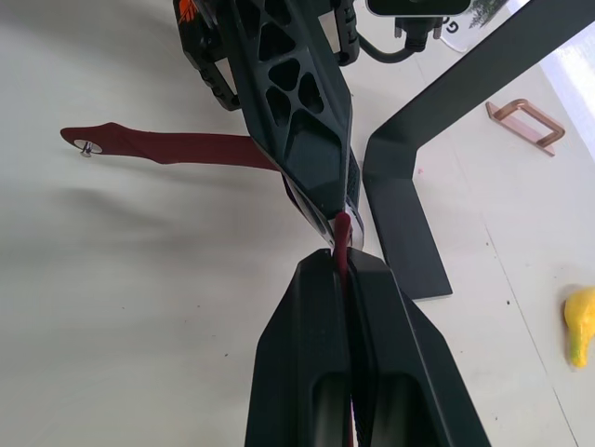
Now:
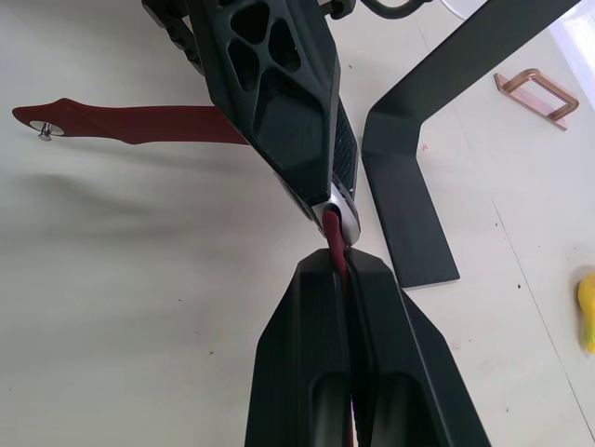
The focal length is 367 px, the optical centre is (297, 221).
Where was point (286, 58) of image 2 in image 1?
[310, 101]
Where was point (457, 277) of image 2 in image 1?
[450, 292]
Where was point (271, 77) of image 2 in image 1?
[299, 117]
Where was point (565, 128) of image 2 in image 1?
[553, 154]
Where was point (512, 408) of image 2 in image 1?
[501, 417]
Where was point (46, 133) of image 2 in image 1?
[88, 151]
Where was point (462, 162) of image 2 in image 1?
[455, 185]
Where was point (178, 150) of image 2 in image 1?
[196, 169]
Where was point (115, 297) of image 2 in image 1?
[141, 301]
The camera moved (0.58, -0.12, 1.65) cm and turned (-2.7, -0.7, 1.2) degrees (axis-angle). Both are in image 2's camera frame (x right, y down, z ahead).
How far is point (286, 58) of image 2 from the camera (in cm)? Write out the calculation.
Match in image 1: (310, 101)
Lens distortion: small
Without the rotation = (310, 101) rotated by (2.7, 0.7, -1.2) degrees = (312, 81)
Disparity in x = 312 - 286 = 26 px
Pixels from centre = 312 - 297 = 15 px
Depth = (focal length * move right - pixels from centre * move ahead) / disparity = (367 * 0.58 - 15 * 1.65) / 26 = (212.86 - 24.75) / 26 = 188.11 / 26 = 7.2 cm
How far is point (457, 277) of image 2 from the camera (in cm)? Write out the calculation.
Match in image 1: (450, 292)
Lens distortion: small
Without the rotation = (450, 292) rotated by (2.7, 0.7, -1.2) degrees = (455, 271)
Disparity in y = 271 - 277 = -6 px, too small to triangulate
Depth ~ 23.5 cm
